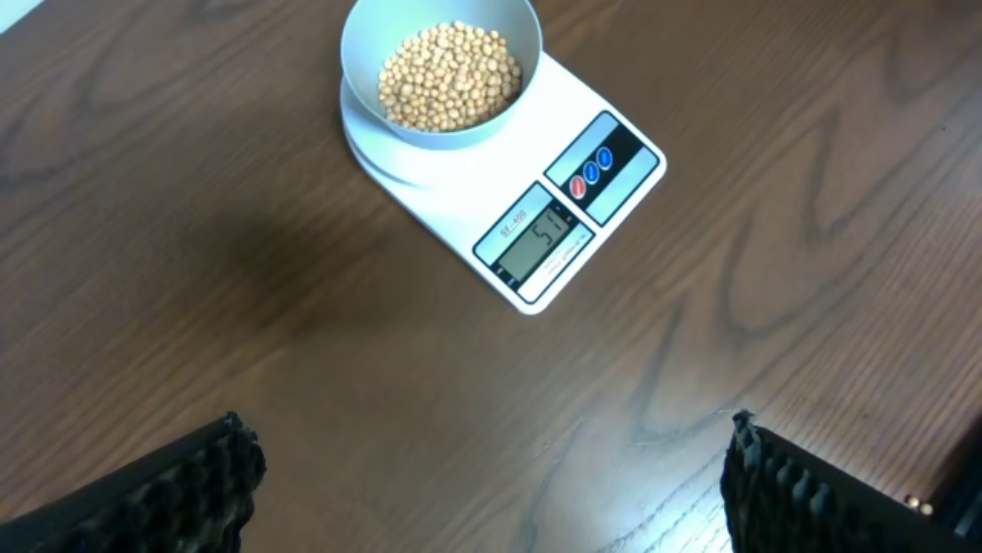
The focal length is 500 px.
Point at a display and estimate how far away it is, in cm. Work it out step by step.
Position in the image: (547, 231)
Endpoints: (507, 271), (561, 216)
Span in the image = sqrt((561 - 507)^2 + (271 - 216)^2) = 77 px
True span: about 5.3 cm
Distance from the camera = focal length * true span / span in the image = 500 * 5.3 / 77 = 34.4 cm
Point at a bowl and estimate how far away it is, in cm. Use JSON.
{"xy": [387, 25], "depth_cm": 32.3}
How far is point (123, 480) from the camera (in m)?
0.067
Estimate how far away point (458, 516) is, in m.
0.318
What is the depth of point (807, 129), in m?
0.378
